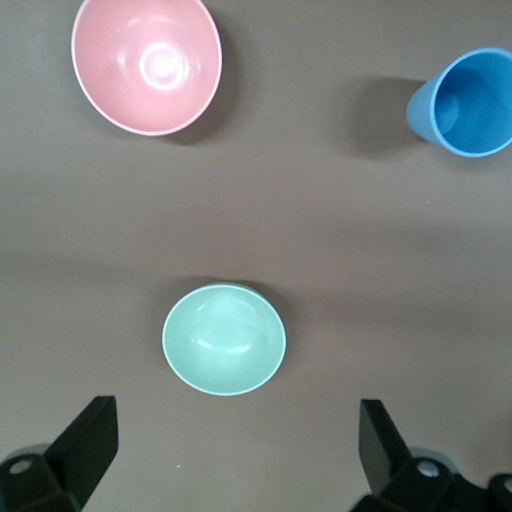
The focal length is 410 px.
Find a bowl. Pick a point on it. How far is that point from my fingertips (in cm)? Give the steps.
Where the fingertips would meet: pixel (242, 407), depth ≈ 16.4 cm
Bowl: pixel (146, 56), depth ≈ 40.8 cm
Forward = object depth - fingertip depth = 40.8 - 16.4 = 24.4 cm
Right of the fingertips ≈ -11.1 cm
Down from the fingertips ≈ -26.1 cm
Total distance = sqrt(forward^2 + right^2 + down^2) = sqrt(24.4^2 + (-11.1)^2 + (-26.1)^2) = 37.4 cm
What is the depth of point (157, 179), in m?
0.453
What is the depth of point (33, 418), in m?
0.544
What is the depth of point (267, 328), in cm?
48.4
